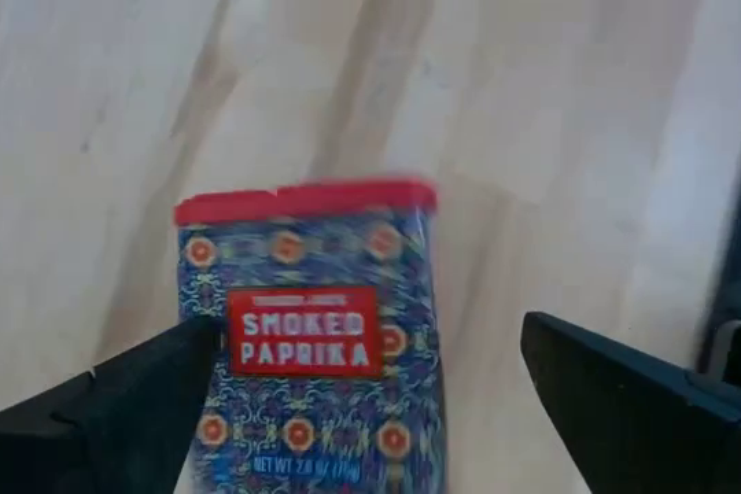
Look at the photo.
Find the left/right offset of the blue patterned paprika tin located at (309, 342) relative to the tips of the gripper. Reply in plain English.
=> Lining my fingers up with the blue patterned paprika tin located at (309, 342) takes a sideways move of 1.4 cm to the left.
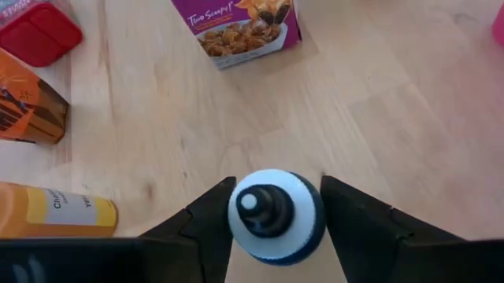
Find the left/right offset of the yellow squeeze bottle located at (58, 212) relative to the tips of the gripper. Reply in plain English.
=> Lining my fingers up with the yellow squeeze bottle located at (58, 212) takes a sideways move of 12.4 cm to the left.
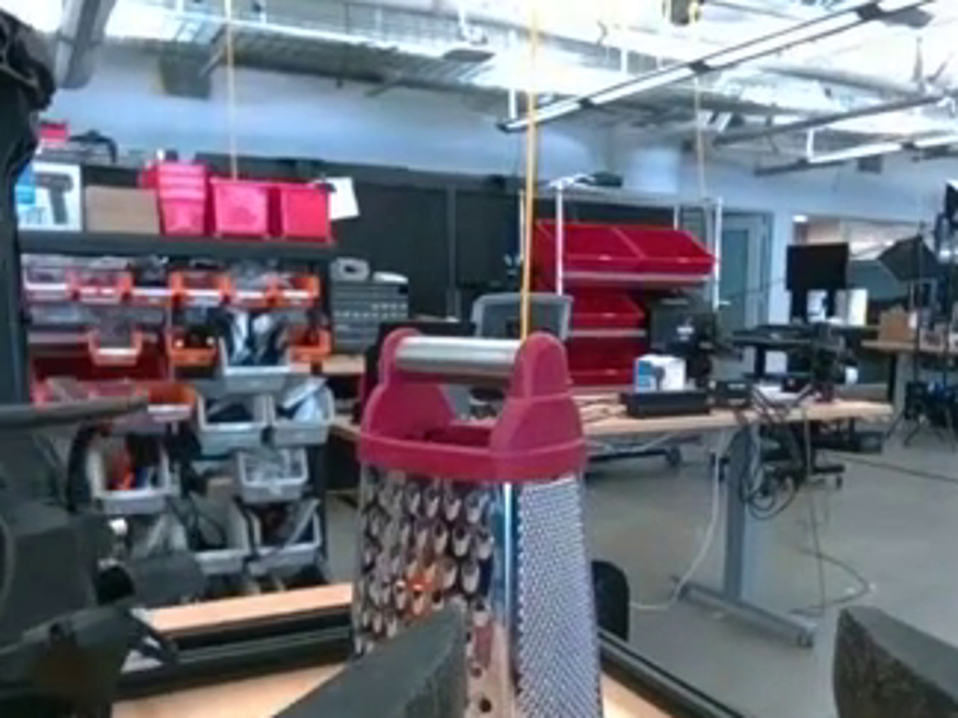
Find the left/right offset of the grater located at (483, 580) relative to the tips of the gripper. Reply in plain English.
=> Lining my fingers up with the grater located at (483, 580) takes a sideways move of 4.7 cm to the left.
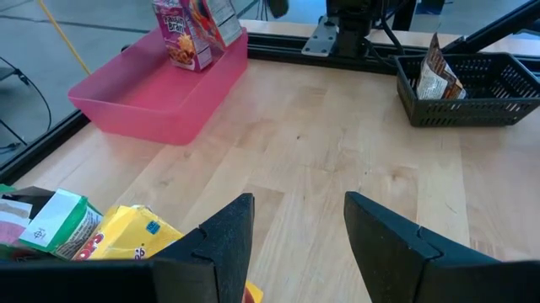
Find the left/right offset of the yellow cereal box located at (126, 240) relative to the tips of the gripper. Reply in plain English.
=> Lining my fingers up with the yellow cereal box located at (126, 240) takes a sideways move of 9.8 cm to the left.
